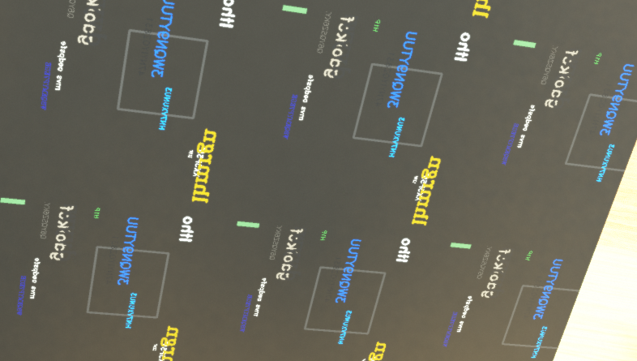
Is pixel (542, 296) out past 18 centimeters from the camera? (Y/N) Y.
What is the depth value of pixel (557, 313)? 36.8 centimeters.
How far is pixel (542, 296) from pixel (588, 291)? 28.1 centimeters.
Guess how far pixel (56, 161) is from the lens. 31.1 centimeters.
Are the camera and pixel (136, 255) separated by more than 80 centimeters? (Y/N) N.
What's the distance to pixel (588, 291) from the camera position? 63.2 centimeters.
